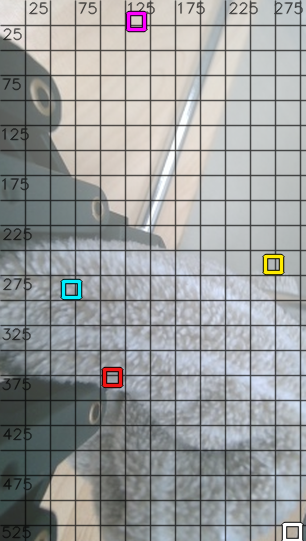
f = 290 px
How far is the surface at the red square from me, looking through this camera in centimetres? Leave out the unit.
6.9

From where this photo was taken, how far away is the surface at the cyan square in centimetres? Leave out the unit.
6.5

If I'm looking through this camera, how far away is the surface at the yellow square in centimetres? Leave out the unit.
24.7

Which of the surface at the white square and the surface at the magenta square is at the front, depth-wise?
surface at the magenta square

